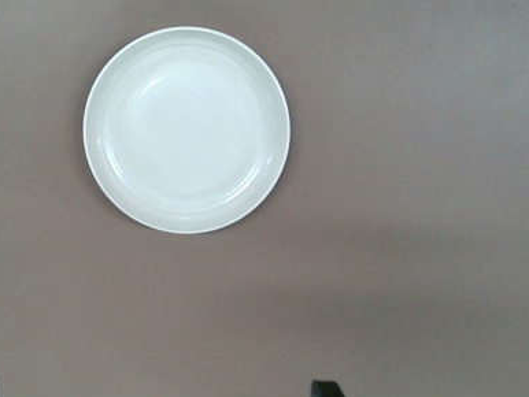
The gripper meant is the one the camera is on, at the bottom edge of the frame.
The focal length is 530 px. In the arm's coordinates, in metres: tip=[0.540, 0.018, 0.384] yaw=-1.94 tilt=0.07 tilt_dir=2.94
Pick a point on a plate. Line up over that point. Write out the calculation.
Plate: at (185, 114)
Going straight down, the gripper lands at: (174, 187)
Gap right in the picture: about 0.011 m
Gap up in the picture: about 0.073 m
Picture right, in the arm's axes = (cos(yaw), sin(yaw)) = (cos(-1.94), sin(-1.94)) = (-0.361, -0.933)
Picture up, in the arm's axes = (-sin(yaw), cos(yaw)) = (0.933, -0.361)
Move = gap right * picture right + gap up * picture up = 0.011 * (-0.361, -0.933) + 0.073 * (0.933, -0.361) = (0.064, -0.037) m
Target = tip + move = (0.540, 0.018) + (0.064, -0.037) = (0.604, -0.019) m
Length of the move = sqrt(0.064^2 + (-0.037)^2) = 0.074 m
Lined up to begin with (within 0.02 m)? 0.074 >= 0.02, so no
